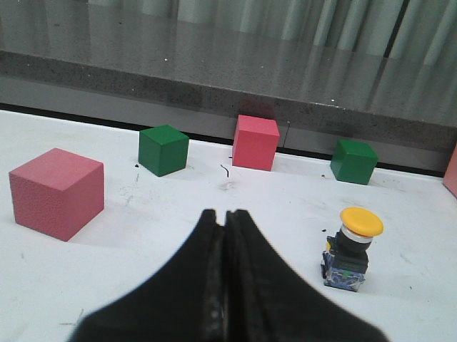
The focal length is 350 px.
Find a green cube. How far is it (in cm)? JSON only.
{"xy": [164, 146], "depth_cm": 44.6}
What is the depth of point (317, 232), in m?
0.415
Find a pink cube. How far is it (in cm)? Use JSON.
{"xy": [58, 188], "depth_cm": 31.2}
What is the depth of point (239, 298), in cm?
8.1
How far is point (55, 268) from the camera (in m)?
0.307
